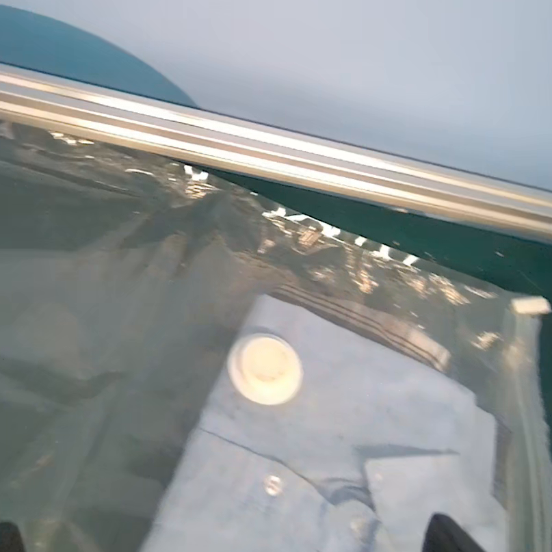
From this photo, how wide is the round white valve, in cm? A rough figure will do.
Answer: about 5 cm
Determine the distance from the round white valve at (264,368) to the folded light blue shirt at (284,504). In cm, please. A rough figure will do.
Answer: about 8 cm
